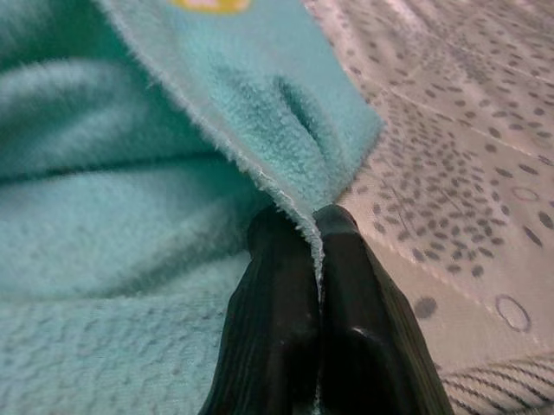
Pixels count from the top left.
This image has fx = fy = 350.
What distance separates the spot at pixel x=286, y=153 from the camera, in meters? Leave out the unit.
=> 0.102
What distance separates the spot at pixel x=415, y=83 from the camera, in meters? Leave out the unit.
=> 0.181
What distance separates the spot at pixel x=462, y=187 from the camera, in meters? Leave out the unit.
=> 0.129
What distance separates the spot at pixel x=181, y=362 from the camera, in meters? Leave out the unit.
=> 0.073
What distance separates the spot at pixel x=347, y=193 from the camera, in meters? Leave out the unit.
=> 0.118
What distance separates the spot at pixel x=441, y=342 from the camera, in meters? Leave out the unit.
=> 0.084
